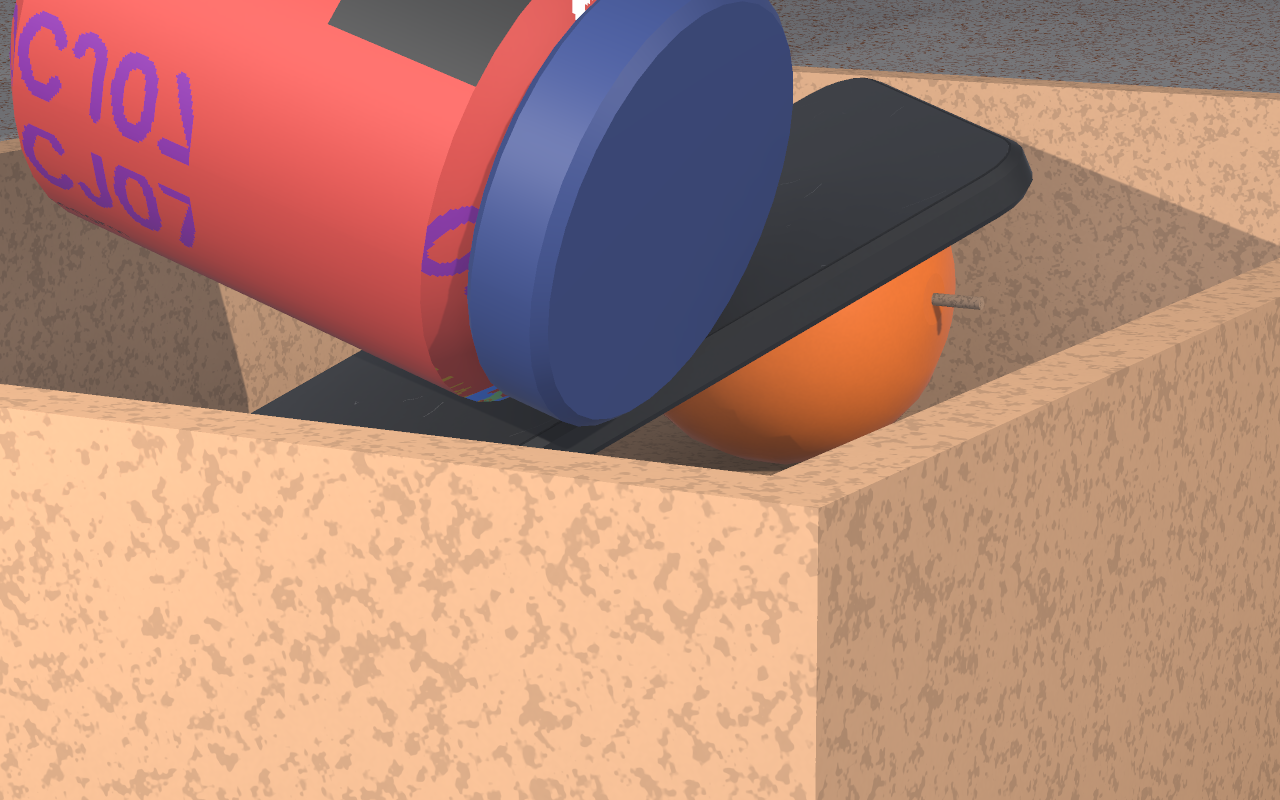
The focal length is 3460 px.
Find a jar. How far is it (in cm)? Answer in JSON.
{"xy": [431, 170], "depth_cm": 51.6}
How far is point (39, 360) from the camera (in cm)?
63.3
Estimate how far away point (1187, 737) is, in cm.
45.3
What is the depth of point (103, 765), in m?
0.398
